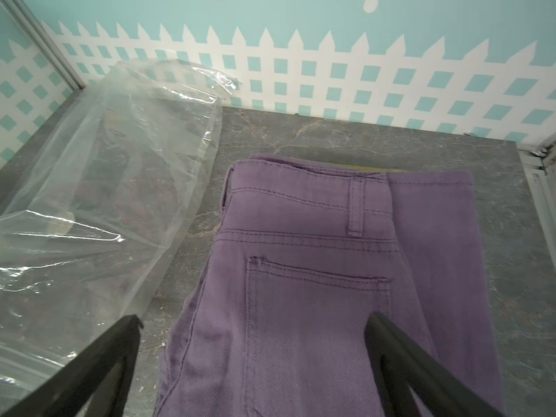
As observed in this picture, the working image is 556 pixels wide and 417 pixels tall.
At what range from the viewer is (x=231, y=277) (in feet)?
0.686

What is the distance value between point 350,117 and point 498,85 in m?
0.251

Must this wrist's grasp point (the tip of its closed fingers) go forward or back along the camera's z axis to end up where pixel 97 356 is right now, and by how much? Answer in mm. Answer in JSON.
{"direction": "back", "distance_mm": 28}

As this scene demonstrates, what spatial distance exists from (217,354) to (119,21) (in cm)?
67.9

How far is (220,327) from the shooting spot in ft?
0.662

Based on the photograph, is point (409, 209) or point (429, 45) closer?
point (409, 209)

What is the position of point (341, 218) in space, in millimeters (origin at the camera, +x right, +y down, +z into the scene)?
(59, 8, 234)

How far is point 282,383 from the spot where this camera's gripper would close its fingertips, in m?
0.122

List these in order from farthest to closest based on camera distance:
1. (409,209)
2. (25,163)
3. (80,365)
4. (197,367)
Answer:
(25,163) > (409,209) > (197,367) > (80,365)

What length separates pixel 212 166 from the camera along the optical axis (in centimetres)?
49.0

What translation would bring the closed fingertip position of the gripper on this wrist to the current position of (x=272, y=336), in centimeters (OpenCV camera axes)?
(0.5, 5.1, 10.1)

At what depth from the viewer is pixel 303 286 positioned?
8.51 inches

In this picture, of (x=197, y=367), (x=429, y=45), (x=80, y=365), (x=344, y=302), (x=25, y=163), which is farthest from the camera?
(x=25, y=163)

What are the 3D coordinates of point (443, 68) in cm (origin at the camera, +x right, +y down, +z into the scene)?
(29.8, -23.9, 45.7)

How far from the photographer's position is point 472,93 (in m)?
0.483

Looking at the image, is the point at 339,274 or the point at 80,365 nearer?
the point at 80,365

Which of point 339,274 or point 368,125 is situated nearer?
point 339,274

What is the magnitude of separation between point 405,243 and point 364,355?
100 mm

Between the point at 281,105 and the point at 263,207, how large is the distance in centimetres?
43.6

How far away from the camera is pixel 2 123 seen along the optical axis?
0.514 metres

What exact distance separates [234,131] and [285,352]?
45.9 centimetres

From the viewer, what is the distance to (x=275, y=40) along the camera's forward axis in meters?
0.467

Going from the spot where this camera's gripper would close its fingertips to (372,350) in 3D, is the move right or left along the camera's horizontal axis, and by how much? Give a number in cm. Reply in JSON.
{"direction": "right", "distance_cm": 4.7}

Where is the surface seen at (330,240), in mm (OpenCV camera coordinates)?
(48, 28, 230)

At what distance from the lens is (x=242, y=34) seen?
1.535ft

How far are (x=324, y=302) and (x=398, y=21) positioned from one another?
449mm

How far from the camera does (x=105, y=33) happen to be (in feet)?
1.709
